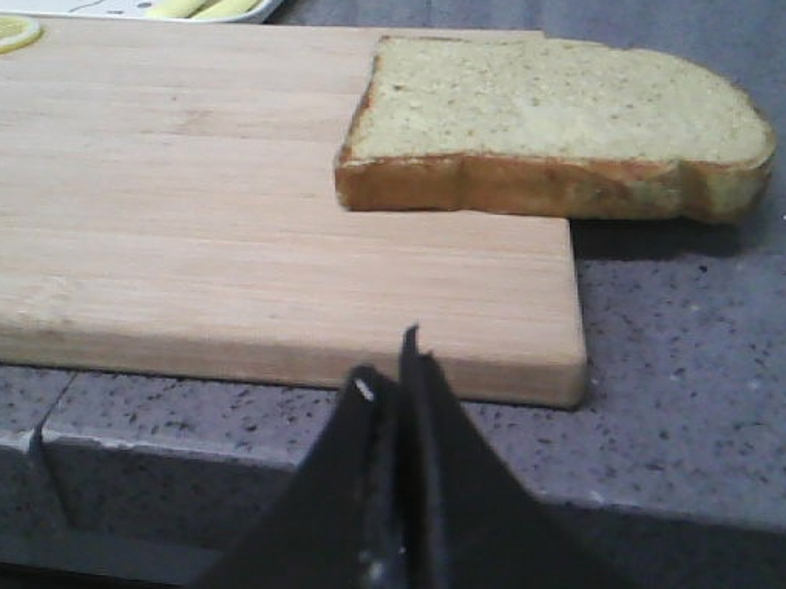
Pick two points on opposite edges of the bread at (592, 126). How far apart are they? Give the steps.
Physical size ≈ 14.2 cm
Edge pixels: (354, 117), (774, 134)
Size in pixels = √((774 − 354)² + (134 − 117)²) = 420 px
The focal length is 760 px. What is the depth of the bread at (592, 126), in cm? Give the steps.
Distance from the camera = focal length × physical size / size in pixels = 760 × 14.2 / 420 = 25.7 cm
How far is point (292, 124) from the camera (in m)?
0.300
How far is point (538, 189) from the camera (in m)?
0.238
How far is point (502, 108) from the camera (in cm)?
27.1
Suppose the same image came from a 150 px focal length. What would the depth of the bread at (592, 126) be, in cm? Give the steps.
Distance from the camera = focal length × physical size / size in pixels = 150 × 14.2 / 420 = 5.1 cm
